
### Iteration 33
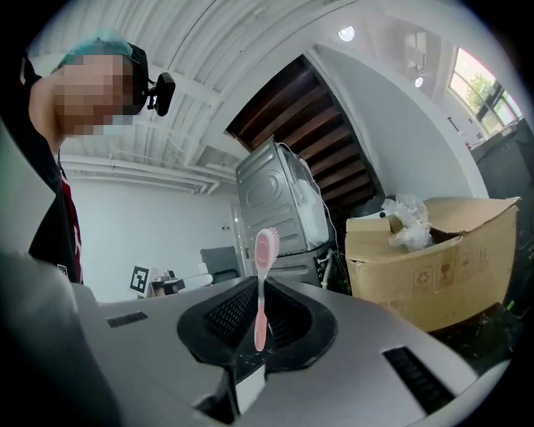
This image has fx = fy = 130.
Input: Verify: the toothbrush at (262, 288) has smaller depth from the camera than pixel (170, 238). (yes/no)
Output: Yes.
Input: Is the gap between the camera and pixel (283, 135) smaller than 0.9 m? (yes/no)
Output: No.
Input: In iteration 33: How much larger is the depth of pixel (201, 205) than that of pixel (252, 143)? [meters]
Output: 0.61 m.

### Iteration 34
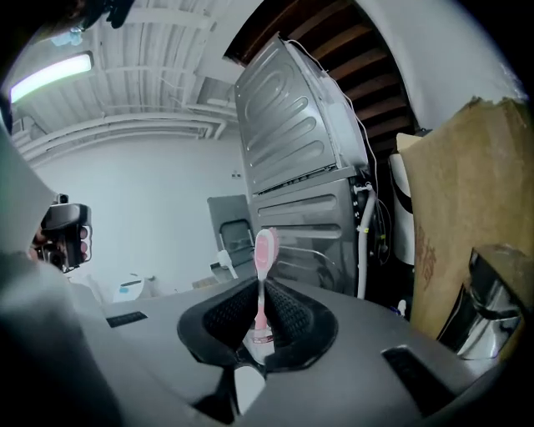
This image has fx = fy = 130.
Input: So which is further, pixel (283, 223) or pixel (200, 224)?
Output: Pixel (200, 224).
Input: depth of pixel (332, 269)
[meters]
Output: 0.39 m.
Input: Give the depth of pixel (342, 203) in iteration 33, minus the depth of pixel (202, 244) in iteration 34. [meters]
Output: 0.29 m.
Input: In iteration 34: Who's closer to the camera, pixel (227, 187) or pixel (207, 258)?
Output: Pixel (207, 258).
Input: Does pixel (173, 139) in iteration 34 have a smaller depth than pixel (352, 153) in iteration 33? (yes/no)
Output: No.
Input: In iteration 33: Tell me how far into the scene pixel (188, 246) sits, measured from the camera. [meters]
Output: 1.82 m.
